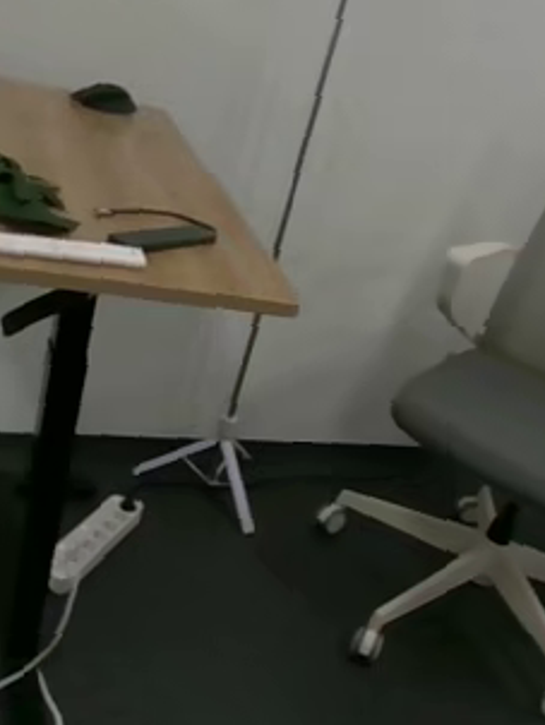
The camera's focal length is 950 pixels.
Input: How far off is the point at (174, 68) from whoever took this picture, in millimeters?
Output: 1773mm.
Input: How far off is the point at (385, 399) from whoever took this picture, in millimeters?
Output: 2324mm.
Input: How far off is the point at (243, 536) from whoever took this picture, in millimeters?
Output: 1946mm.
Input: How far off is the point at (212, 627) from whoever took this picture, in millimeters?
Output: 1671mm.
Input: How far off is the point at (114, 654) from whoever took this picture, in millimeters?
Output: 1544mm.
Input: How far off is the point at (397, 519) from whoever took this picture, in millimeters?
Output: 2036mm.
